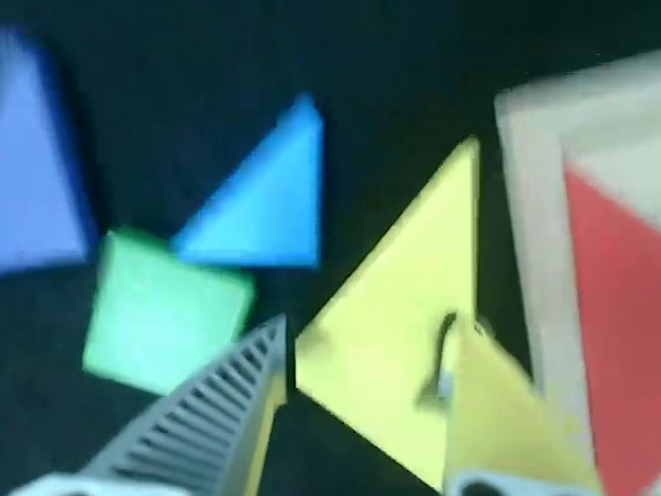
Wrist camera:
Estimate the camera's range to point (345, 448).
Answer: Point (345, 448) appears at a camera distance of 134 mm.
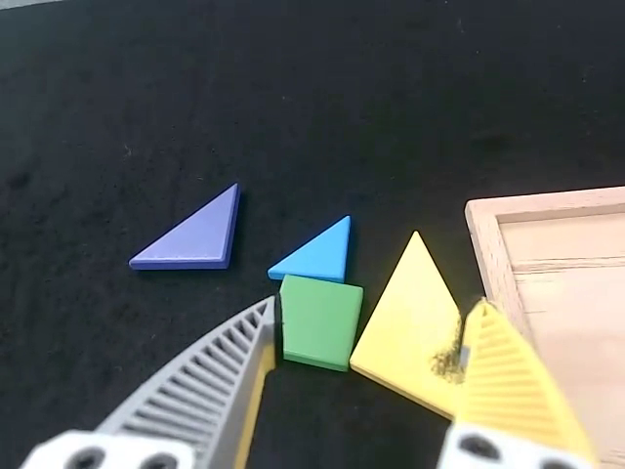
Estimate the camera's range to point (392, 204).
Answer: Point (392, 204) appears at a camera distance of 215 mm.
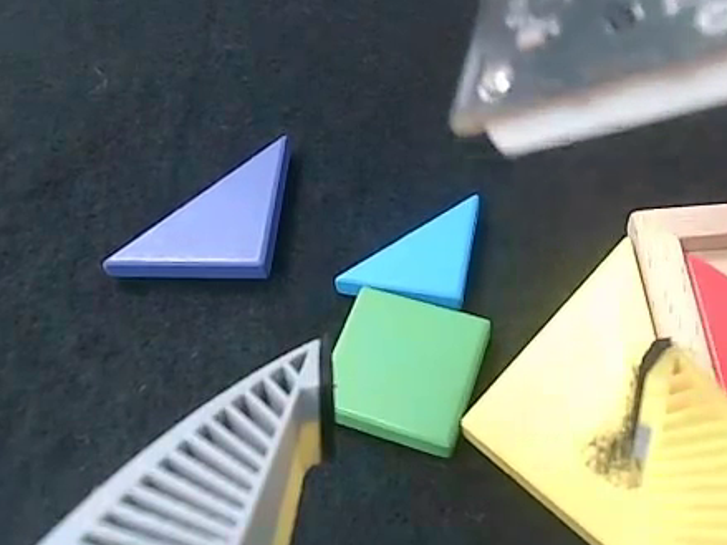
Estimate the camera's range to point (67, 151).
Answer: Point (67, 151) appears at a camera distance of 237 mm.
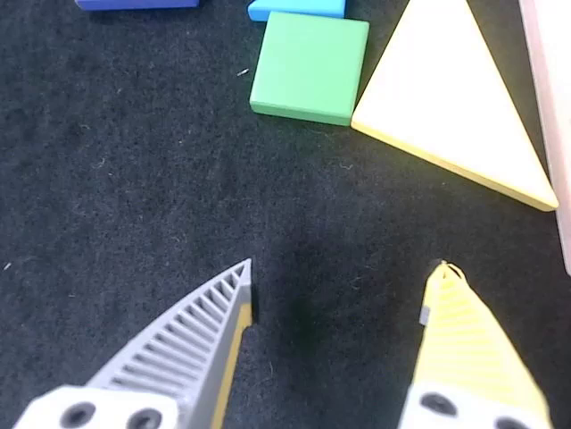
Estimate the camera's range to point (537, 101).
Answer: Point (537, 101) appears at a camera distance of 134 mm.
